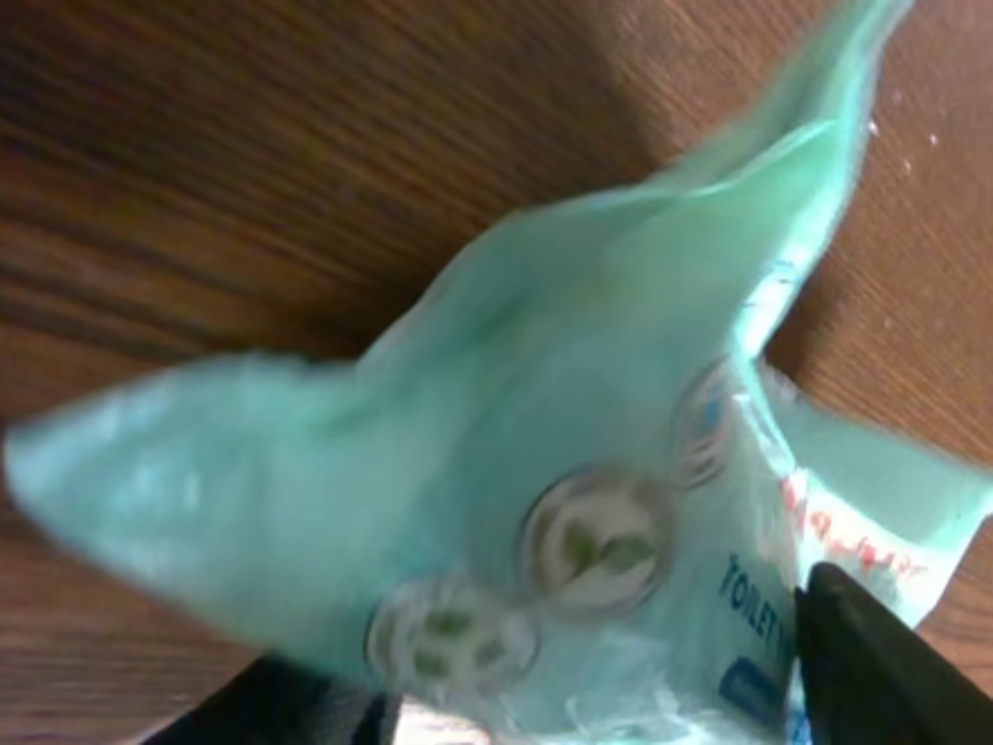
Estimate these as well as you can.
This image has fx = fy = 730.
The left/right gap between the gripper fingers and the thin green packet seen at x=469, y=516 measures 1.2 centimeters to the left.
